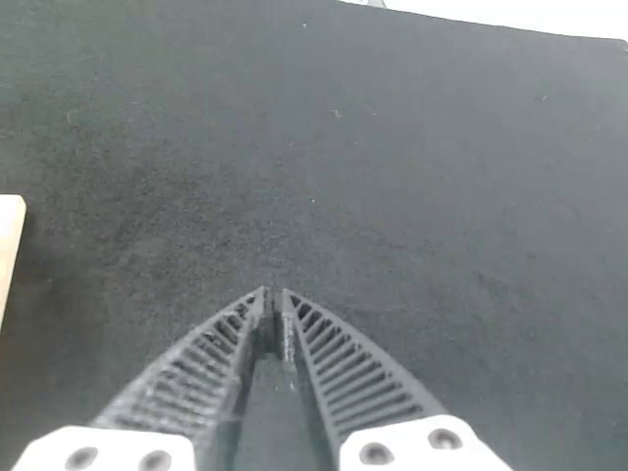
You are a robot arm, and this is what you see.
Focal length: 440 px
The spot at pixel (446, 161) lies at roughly 0.28m from the camera.
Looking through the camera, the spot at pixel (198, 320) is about 0.19m away.
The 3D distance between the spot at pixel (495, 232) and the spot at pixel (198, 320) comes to 0.17m.
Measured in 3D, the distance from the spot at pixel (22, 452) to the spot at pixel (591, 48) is 0.50m.
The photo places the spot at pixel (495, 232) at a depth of 0.25m.
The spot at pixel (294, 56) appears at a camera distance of 0.33m.
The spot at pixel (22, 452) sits 0.15m from the camera.
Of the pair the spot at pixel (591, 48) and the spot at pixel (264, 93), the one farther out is the spot at pixel (591, 48).
